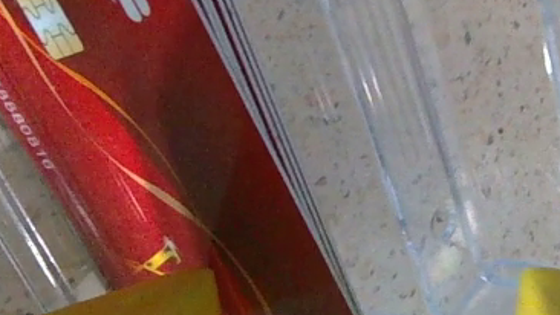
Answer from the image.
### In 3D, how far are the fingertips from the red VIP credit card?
Approximately 5.6 centimetres

